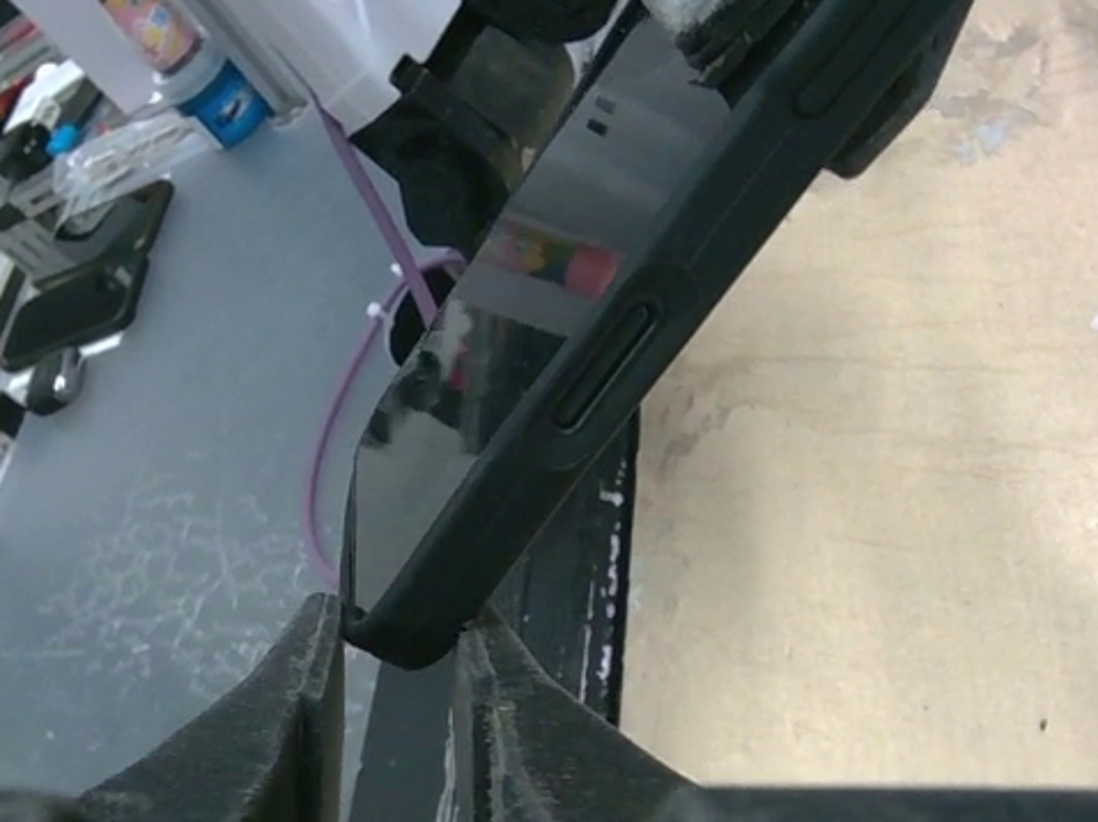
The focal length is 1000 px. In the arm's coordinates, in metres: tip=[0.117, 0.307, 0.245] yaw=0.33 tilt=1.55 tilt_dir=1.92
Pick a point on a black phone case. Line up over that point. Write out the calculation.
Black phone case: pixel (855, 53)
Spot straight below the gripper: (401, 613)
Error right in the picture ~ 0.082 m
Error up in the picture ~ 0.020 m
Picture right, in the arm's axes = (cos(yaw), sin(yaw)) = (cos(0.33), sin(0.33)) = (0.946, 0.324)
Picture up, in the arm's axes = (-sin(yaw), cos(yaw)) = (-0.324, 0.946)
Move = error right * picture right + error up * picture up = 0.082 * (0.946, 0.324) + 0.020 * (-0.324, 0.946) = (0.071, 0.045) m
New position = tip + move = (0.117, 0.307) + (0.071, 0.045) = (0.188, 0.352) m
Length of the move = sqrt(0.071**2 + 0.045**2) = 0.084 m
Lined up before the move (within 0.02 m)? 0.084 >= 0.02, so no
